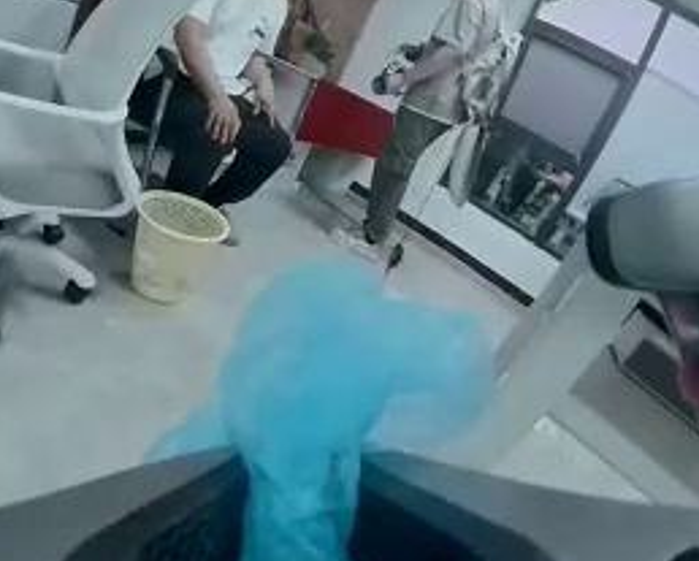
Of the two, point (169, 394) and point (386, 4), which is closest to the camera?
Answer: point (169, 394)
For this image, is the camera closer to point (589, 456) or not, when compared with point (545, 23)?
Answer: yes
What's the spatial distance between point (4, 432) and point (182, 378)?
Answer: 0.42 m
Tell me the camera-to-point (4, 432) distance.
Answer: 0.57 m
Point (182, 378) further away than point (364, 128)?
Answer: no
